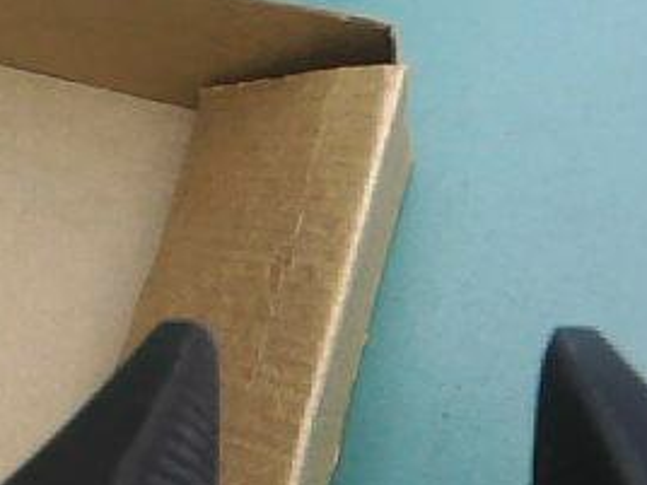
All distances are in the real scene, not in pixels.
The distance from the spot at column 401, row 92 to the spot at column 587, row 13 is 0.135 m.
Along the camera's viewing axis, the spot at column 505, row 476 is 0.371 m out.
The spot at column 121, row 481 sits 0.090 m from the camera.
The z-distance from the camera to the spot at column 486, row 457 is 0.372 m.
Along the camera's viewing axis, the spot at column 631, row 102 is 0.385 m out.
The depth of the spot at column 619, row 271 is 0.377 m.
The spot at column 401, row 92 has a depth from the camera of 0.283 m.
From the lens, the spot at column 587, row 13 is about 0.391 m away.
